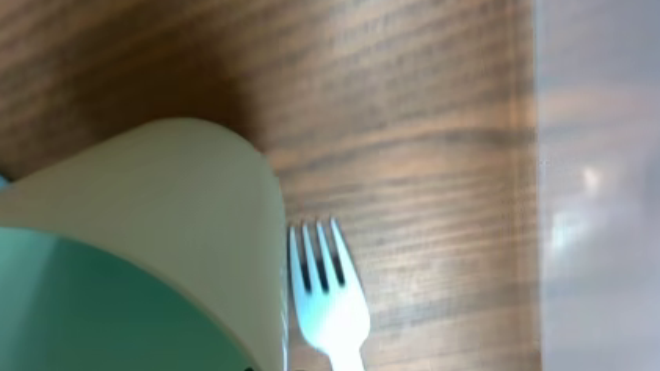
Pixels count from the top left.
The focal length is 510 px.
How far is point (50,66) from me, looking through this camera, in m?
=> 0.151m
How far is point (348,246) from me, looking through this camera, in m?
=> 0.185m
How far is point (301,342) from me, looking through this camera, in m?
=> 0.200m
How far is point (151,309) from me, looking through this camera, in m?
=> 0.135m
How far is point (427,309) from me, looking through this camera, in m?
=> 0.199m
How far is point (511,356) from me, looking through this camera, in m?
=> 0.211m
